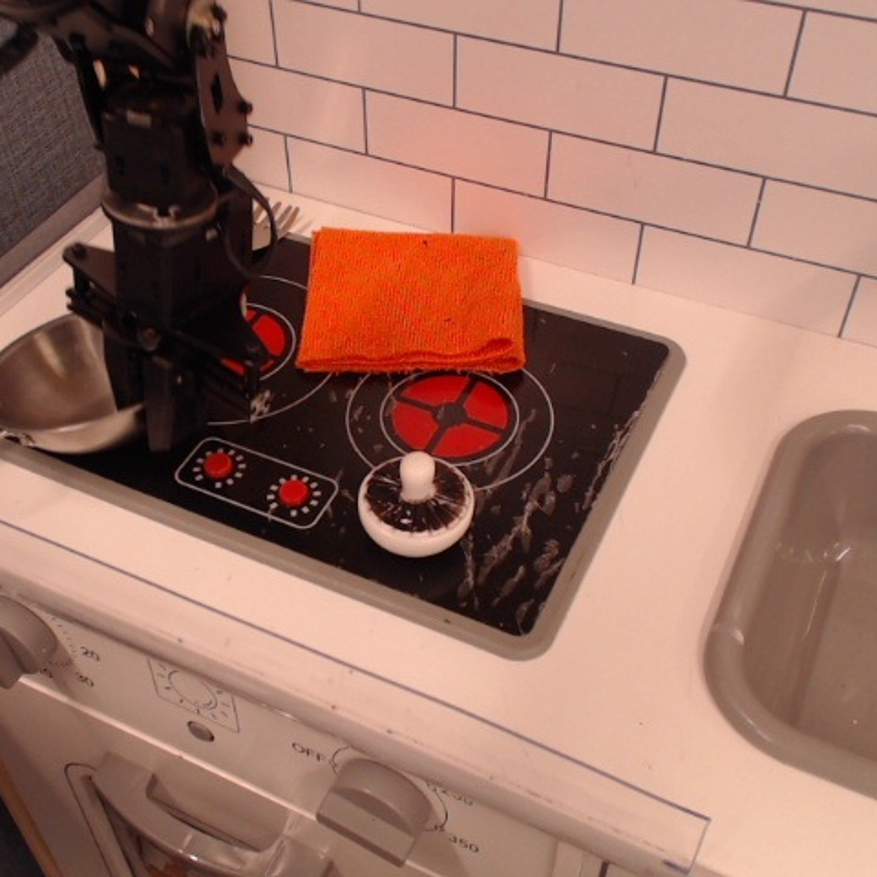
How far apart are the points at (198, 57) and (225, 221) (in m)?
0.072
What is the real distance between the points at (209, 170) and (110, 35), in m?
0.070
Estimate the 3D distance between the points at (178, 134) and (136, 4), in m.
0.053
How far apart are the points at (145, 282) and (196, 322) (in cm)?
2.3
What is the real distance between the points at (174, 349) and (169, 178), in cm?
7.6
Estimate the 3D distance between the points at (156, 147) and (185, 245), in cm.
3.9
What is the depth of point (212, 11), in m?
0.350
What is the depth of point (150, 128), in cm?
36.3
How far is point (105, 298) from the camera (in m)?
0.449
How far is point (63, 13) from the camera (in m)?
0.301
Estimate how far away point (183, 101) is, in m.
0.370
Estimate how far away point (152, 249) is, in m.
0.389
